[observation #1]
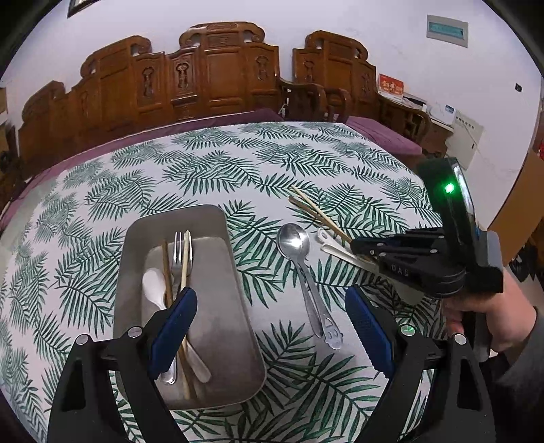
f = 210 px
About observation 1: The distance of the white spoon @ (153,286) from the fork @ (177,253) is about 6.0 cm.
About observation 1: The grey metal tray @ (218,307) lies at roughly 20.7 cm from the camera.
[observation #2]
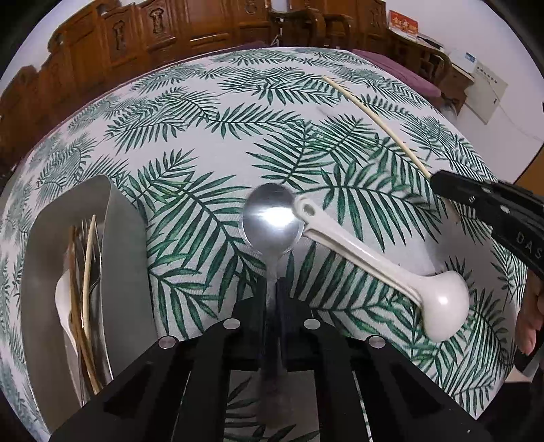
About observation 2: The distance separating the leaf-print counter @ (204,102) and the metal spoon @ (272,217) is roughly 22.4 cm.
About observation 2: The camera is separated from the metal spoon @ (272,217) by 14.1 cm.
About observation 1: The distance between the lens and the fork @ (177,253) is 24.8 cm.
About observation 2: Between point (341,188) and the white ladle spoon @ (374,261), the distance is 7.0 cm.
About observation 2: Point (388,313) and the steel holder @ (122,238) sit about 18.3 cm from each other.
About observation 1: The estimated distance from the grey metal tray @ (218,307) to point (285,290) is 7.6 cm.
